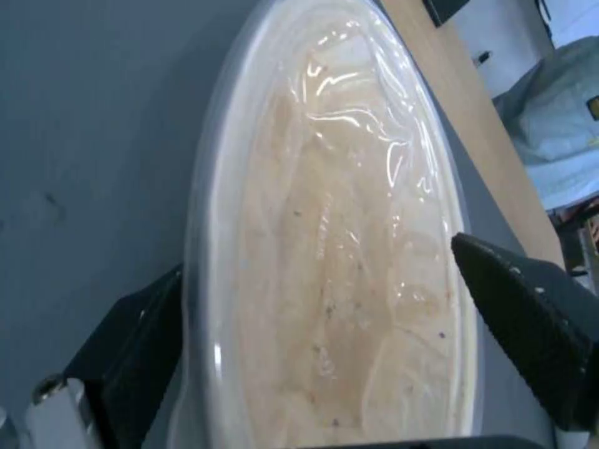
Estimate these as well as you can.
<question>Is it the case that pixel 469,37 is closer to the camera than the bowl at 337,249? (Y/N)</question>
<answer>N</answer>
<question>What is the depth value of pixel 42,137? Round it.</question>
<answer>0.10 meters</answer>
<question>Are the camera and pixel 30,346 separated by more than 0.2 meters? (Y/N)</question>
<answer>N</answer>
